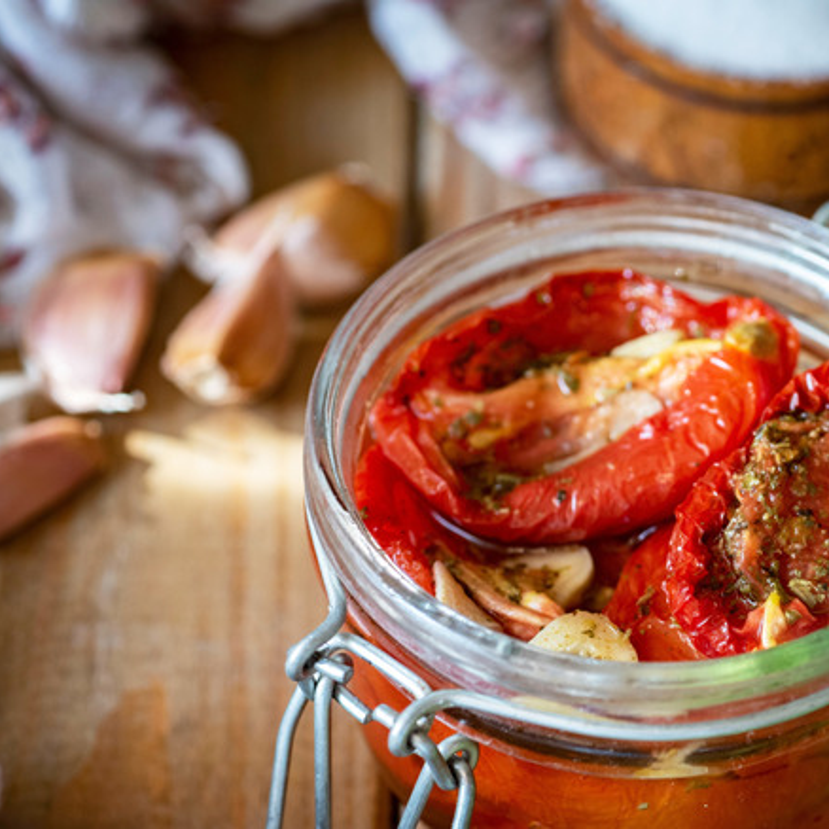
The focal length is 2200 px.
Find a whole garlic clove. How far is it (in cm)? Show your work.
Pixel: (309, 237)
Endpoints: (190, 252), (396, 228)
Size in pixels = √((396 - 190)² + (252 - 228)²) = 207 px
Real size ≈ 3.5 cm
Depth = focal length · real size / size in pixels = 2200 · 3.5 / 207 = 37.2 cm
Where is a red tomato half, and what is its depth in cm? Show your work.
Pixel: (580, 404)
Endpoints: (387, 453), (795, 347)
Size in pixels = √((795 - 387)² + (453 - 347)²) = 422 px
Real size ≈ 5.6 cm
Depth = focal length · real size / size in pixels = 2200 · 5.6 / 422 = 29.2 cm
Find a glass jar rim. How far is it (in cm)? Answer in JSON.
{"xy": [646, 684], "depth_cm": 25.7}
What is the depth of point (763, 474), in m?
0.28
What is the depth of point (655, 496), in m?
0.29
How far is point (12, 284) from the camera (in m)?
0.36
